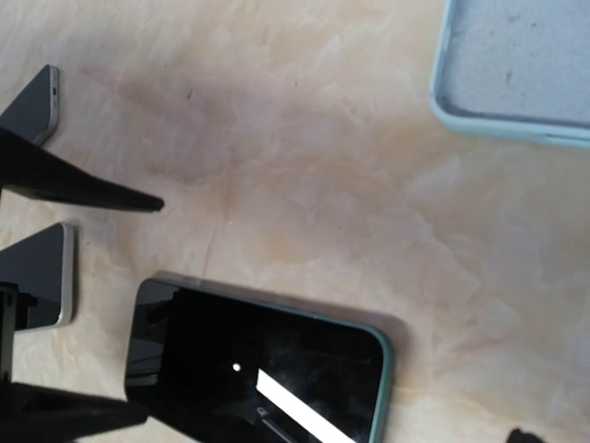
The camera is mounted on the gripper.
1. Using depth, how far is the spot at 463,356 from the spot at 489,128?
About 80 mm.
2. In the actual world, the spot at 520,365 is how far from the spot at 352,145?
About 108 mm.
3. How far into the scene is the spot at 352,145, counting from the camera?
About 196 mm.
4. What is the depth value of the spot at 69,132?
About 334 mm.
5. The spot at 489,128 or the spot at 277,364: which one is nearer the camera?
The spot at 489,128.
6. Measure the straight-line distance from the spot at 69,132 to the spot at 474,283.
About 305 mm.
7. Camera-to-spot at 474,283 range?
About 159 mm.
